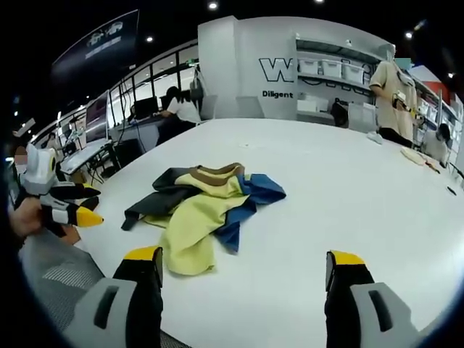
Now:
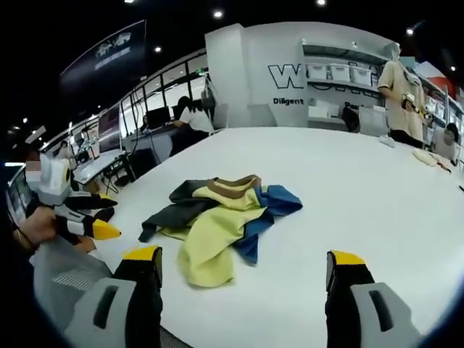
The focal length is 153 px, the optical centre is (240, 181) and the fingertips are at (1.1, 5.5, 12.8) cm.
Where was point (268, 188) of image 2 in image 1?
[251, 176]
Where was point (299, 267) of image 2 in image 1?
[283, 257]
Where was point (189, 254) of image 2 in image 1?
[170, 242]
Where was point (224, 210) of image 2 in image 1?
[206, 197]
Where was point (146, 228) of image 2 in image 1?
[128, 216]
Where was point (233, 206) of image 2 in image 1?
[216, 193]
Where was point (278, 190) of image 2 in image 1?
[261, 178]
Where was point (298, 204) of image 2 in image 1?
[281, 193]
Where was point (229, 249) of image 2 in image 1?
[210, 236]
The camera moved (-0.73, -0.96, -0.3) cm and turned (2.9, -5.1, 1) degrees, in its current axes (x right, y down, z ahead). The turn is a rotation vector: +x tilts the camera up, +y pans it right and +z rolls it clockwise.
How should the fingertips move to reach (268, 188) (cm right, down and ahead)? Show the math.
In image 1: (251, 176)
Lens distortion: small
Corrected for the turn = (251, 176) rotated by (-2.9, 5.1, -1) degrees = (265, 183)
Parallax in y = 183 - 188 = -5 px, too small to triangulate
Depth by eye ≈ 31.9 cm
Right of the camera = (x - centre x) * depth / focal length = (268 - 240) * 31.9 / 153 = 5.8 cm
Down from the camera = (y - centre y) * depth / focal length = (188 - 181) * 31.9 / 153 = 1.5 cm
From the fingertips = (right, down, depth) - fingertips = (5.8, 1.5, 31.9) - (1.1, 5.5, 12.8) = (4.7, -4.0, 19.1) cm
Would closing now pinch that exact spot? no
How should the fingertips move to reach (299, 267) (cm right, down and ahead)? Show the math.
In image 1: (283, 257)
Lens distortion: too large to triangulate
Depth by eye ≈ 18.9 cm
Right of the camera ≈ 8.8 cm
Down from the camera ≈ 12.8 cm
From the fingertips = (right, down, depth) - fingertips = (8.8, 12.8, 18.9) - (1.1, 5.5, 12.8) = (7.7, 7.3, 6.1) cm
Would closing now pinch that exact spot? no
